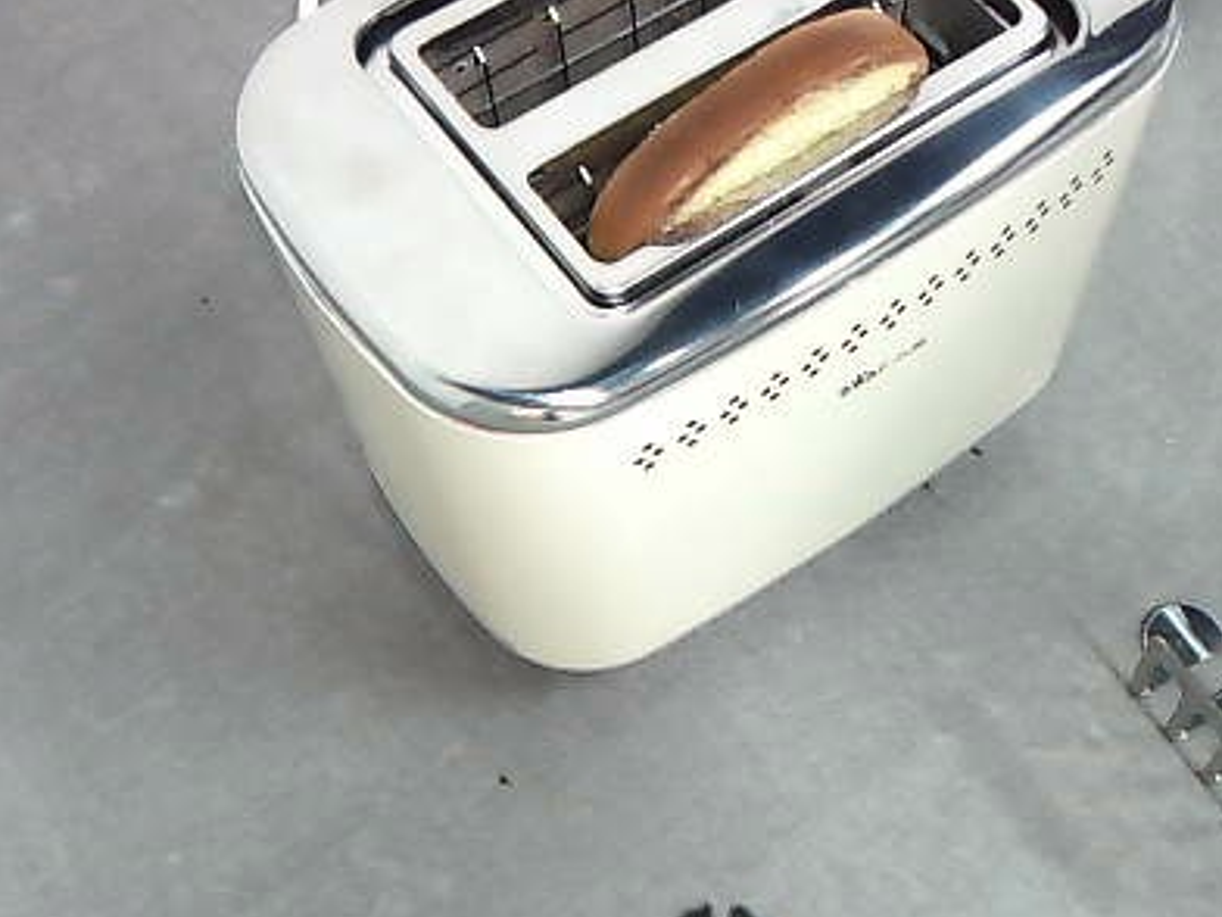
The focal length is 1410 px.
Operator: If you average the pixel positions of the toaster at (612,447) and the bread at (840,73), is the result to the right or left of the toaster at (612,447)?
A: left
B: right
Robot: B
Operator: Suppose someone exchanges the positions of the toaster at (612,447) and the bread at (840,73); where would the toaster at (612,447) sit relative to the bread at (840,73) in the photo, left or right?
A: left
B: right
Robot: B
